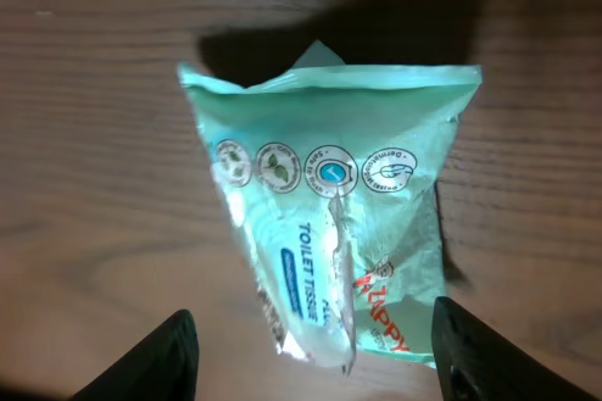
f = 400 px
Input: You're looking through the wrist camera. How would you move to aim straight at the packet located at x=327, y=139 in cm?
Output: Needs 0.6 centimetres to the right and 4.2 centimetres up to point at the packet.
Input: Would the gripper still be short of the packet after advancing 3.7 centimetres in the direction it points? Answer yes or no.
Output: no
